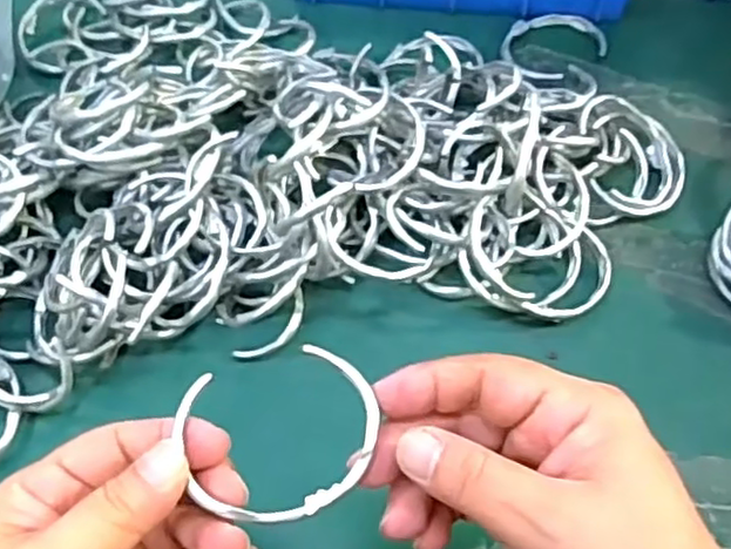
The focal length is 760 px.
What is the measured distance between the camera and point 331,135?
39.4 centimetres

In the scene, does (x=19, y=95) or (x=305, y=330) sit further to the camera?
(x=19, y=95)

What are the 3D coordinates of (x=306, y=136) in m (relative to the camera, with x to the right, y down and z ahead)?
(-0.030, -0.068, 0.380)

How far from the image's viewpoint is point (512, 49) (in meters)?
0.495

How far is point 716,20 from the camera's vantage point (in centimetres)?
51.2

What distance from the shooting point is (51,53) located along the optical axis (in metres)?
0.484

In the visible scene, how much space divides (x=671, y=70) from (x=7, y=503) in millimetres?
447

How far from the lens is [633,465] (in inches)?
8.85

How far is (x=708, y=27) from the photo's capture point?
20.09 inches

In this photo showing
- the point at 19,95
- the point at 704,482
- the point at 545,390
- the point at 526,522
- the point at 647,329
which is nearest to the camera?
the point at 526,522

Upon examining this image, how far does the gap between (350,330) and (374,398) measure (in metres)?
0.137

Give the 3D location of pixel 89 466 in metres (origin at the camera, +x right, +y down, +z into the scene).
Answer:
(-0.091, 0.063, 0.243)

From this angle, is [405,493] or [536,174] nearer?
[405,493]

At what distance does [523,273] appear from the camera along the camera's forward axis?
0.412 metres

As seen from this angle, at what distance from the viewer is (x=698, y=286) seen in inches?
15.97

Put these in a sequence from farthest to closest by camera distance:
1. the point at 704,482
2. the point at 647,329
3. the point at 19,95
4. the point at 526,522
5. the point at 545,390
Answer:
the point at 19,95, the point at 647,329, the point at 704,482, the point at 545,390, the point at 526,522

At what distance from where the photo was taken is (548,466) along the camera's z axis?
0.776 ft

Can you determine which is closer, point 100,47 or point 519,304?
point 519,304

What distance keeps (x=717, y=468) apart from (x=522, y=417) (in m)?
0.163

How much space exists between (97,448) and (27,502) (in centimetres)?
2.7

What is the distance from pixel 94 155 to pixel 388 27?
23.0cm

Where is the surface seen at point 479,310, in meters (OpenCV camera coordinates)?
(0.058, 0.019, 0.395)

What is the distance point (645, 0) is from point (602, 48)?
68mm
